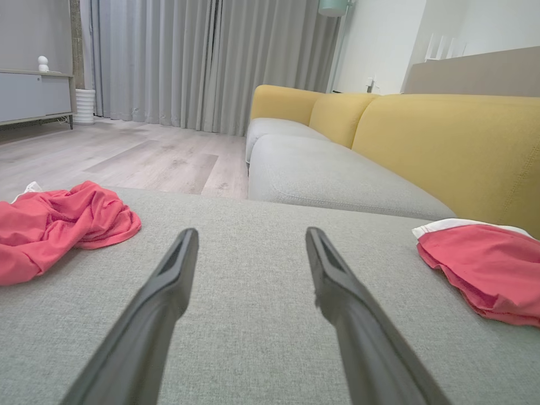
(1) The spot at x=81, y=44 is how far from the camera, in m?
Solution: Roughly 2.73 metres.
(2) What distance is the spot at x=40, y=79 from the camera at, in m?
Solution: Roughly 2.03 metres.
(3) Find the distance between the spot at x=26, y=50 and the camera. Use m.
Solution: Roughly 2.28 metres.
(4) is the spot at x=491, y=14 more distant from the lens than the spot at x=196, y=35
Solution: No.
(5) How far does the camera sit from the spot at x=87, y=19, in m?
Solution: Roughly 3.15 metres.
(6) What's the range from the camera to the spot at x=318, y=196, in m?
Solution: Roughly 0.73 metres.
